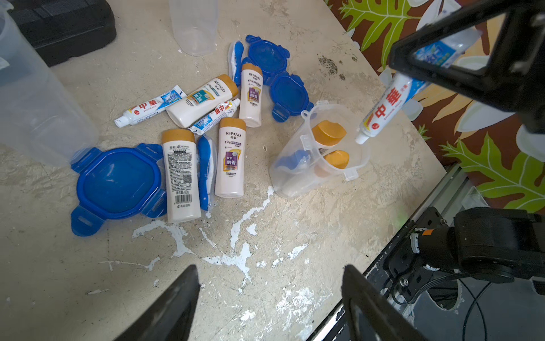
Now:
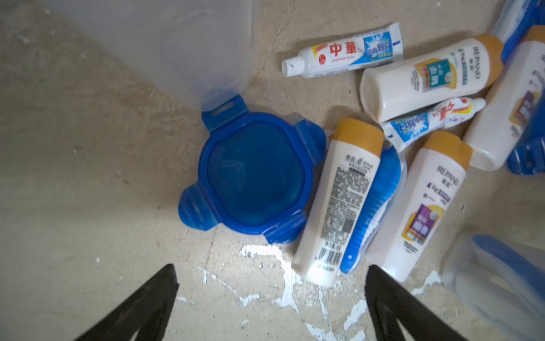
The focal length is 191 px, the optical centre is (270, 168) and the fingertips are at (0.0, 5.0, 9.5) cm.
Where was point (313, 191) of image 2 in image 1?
[163, 174]
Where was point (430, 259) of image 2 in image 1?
[263, 180]
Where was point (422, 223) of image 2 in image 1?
[230, 160]
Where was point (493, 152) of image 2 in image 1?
[251, 116]
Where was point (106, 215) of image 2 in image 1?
[8, 262]
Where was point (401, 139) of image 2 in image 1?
[200, 129]
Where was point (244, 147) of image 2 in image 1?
[107, 171]
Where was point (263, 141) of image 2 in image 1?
[119, 163]
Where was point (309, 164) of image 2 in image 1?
[153, 161]
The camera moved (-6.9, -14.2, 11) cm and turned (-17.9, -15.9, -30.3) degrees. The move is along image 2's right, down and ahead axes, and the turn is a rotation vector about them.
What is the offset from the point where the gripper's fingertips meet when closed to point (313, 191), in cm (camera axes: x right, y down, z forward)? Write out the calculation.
Match in image 1: (163, 174)
Lens distortion: small
With the camera's turn undone = (163, 174) rotated by (17.9, 15.9, 30.3) degrees = (244, 77)
Parallax in y = 77 − 191 = -114 px
Pixels from centre = 77 − 168 = -91 px
Depth = (focal length × move down − pixels from centre × move ahead) / parallax = (191 × (-14.2) − (-91) × 11) / (-114) = (-2712.2 − (-1001)) / (-114) = -1711.2 / (-114) = 15.0 cm
Right of the camera = (x − centre x) × depth / focal length = (313 − 270) × 15.0 / 191 = 3.4 cm
Down from the camera = (y − centre y) × depth / focal length = (191 − 168) × 15.0 / 191 = 1.8 cm
From the fingertips = (right, down, depth) − fingertips = (3.4, 1.8, 15.0) − (0.0, 5.0, 9.5) = (3.4, -3.2, 5.5) cm
Between the fingers? no
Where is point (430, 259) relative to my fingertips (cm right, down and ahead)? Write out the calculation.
Match in image 1: (263, 180)
Lens distortion: small
With the camera's turn undone = (263, 180) rotated by (17.9, 15.9, 30.3) degrees = (326, 130)
Parallax in y = 130 − 259 = -129 px
Pixels from centre = 130 − 168 = -38 px
Depth = (focal length × move down − pixels from centre × move ahead) / parallax = (191 × (-14.2) − (-38) × 11) / (-129) = (-2712.2 − (-418)) / (-129) = -2294.2 / (-129) = 17.8 cm
Right of the camera ≈ 14.9 cm
Down from the camera ≈ 7.9 cm
From the fingertips = (right, down, depth) − fingertips = (14.9, 7.9, 17.8) − (0.0, 5.0, 9.5) = (14.9, 2.9, 8.3) cm
Between the fingers? no
